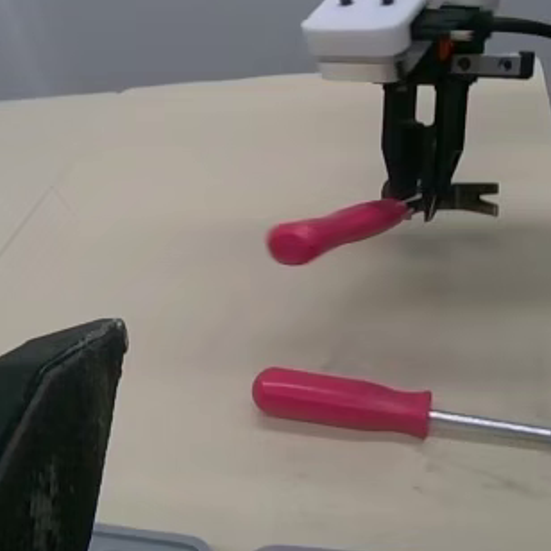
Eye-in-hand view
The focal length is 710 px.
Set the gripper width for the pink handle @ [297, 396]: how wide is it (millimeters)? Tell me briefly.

To grasp the pink handle @ [297, 396], the gripper must open about 22 millimeters.

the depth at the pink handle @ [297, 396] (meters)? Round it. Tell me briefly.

The estimated depth of the pink handle @ [297, 396] from the camera is 0.33 meters.

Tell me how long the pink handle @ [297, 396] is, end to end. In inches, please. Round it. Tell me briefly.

The object referred to as the pink handle @ [297, 396] is roughly 3 inches long.

